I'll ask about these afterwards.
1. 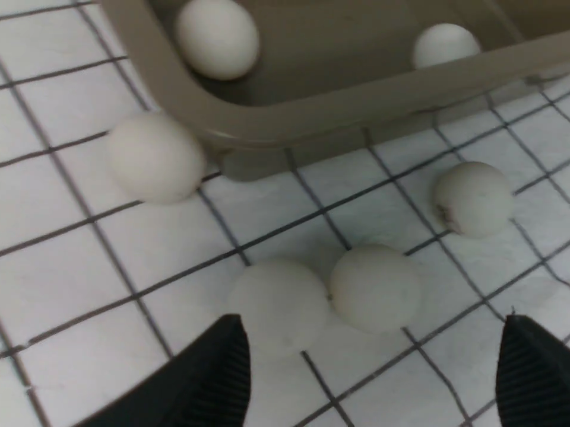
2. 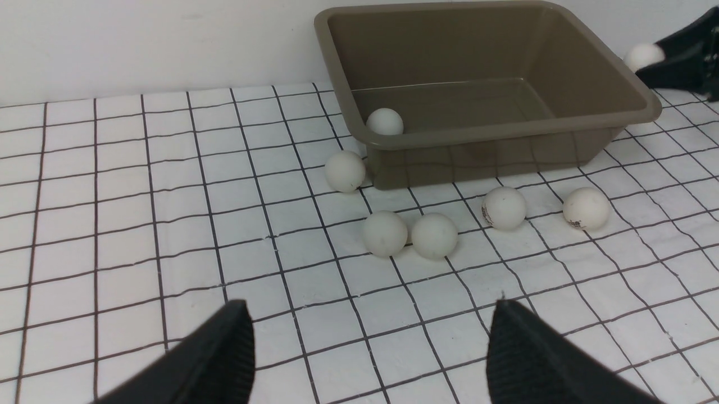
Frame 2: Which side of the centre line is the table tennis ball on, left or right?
right

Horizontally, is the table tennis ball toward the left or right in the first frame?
right

